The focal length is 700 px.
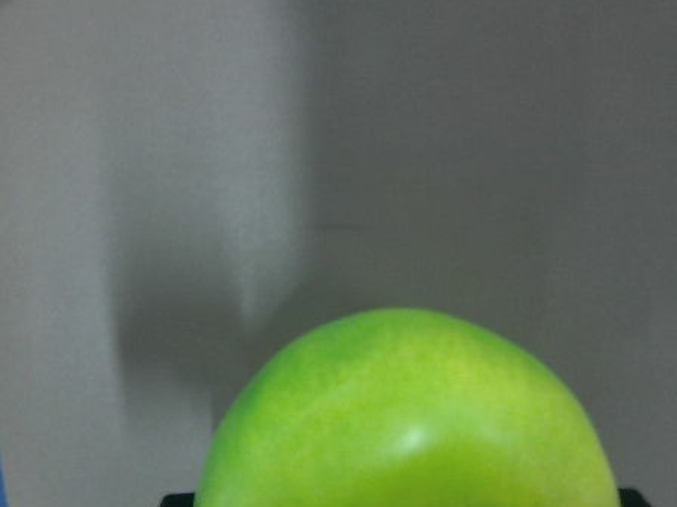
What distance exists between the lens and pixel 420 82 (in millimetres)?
162

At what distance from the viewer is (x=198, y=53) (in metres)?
0.160

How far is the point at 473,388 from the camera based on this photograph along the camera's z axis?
0.128 metres

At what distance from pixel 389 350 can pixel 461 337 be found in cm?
1.7

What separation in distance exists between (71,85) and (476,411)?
0.376ft

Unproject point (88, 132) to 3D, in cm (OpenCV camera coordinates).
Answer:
(-5.8, -2.8, 16.3)

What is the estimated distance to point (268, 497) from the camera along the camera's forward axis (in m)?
0.122

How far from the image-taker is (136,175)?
0.165 meters

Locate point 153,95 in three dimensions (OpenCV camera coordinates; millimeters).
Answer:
(-42, -36, 162)

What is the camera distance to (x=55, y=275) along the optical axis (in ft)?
0.554

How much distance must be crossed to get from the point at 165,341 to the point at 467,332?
2.95 inches

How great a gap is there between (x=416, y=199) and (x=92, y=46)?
8.2cm

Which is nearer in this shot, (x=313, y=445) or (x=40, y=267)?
(x=313, y=445)

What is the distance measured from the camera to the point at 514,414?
127 millimetres

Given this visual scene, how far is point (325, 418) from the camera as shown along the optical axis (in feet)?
0.407

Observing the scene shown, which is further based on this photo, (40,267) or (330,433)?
(40,267)

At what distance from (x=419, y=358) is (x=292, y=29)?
0.263 feet

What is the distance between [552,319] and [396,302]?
3.8 centimetres

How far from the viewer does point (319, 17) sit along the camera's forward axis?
0.159 m

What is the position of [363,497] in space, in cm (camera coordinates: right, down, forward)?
(0.4, 4.1, 11.8)
